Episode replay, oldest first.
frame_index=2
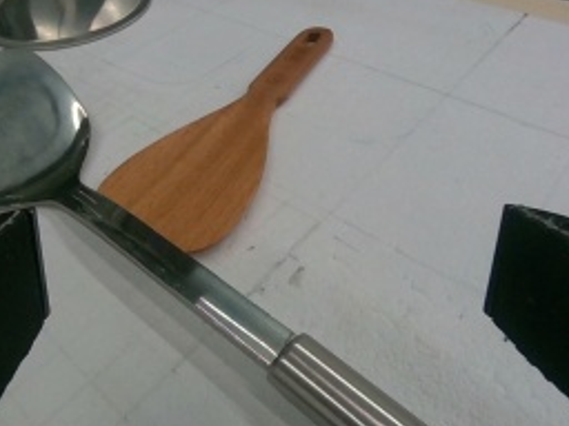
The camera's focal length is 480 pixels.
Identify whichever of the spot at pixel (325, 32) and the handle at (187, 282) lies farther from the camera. The spot at pixel (325, 32).
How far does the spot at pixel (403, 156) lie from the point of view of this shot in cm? ~26.4cm.
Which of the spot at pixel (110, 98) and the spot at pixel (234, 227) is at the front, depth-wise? The spot at pixel (234, 227).
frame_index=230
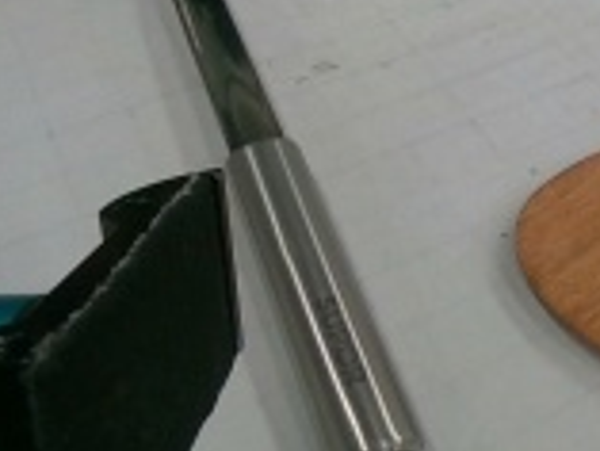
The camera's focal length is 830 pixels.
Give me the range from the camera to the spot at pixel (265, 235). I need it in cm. ~22.7cm.
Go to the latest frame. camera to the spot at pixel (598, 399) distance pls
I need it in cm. ~19.8cm.
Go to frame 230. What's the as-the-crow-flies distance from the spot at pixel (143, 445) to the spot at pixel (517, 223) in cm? ~16.2cm.
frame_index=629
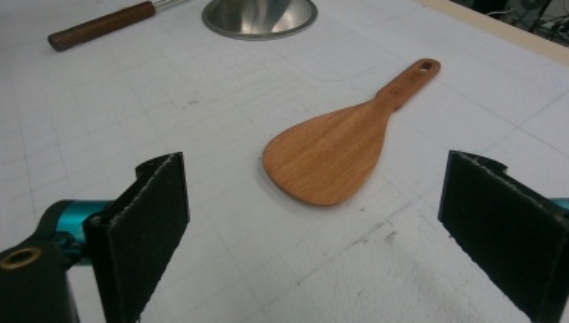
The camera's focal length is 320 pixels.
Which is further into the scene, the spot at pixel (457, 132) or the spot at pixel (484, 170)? The spot at pixel (457, 132).
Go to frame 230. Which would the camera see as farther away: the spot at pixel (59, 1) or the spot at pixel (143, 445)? The spot at pixel (59, 1).
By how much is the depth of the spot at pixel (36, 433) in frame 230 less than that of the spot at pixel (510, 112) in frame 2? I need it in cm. 22.4cm.
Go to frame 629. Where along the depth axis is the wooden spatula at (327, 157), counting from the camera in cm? ~23.4cm.
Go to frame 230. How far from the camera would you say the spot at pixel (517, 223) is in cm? ~22.4cm.
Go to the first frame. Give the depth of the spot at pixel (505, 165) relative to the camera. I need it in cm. ~26.0cm.
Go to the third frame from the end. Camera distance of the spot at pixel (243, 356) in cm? ~18.3cm.
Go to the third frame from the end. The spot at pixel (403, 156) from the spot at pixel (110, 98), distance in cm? ~18.2cm.
